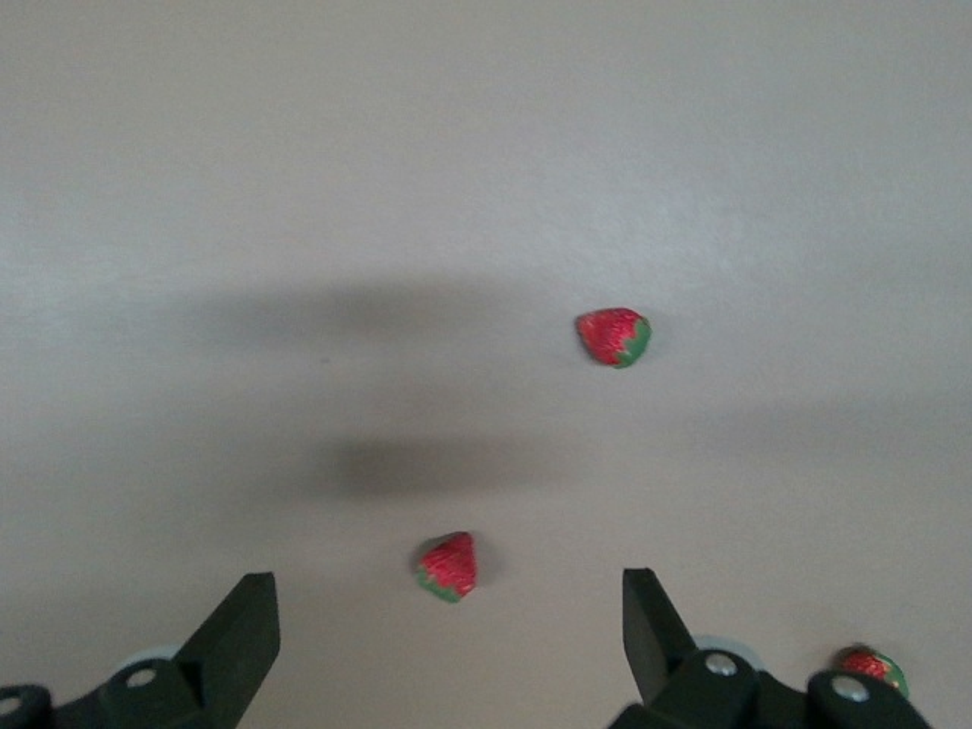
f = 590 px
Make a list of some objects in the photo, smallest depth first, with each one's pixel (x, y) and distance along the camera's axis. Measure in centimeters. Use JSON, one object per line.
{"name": "red strawberry", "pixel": [617, 337], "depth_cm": 30.0}
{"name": "red strawberry", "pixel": [448, 570], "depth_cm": 32.2}

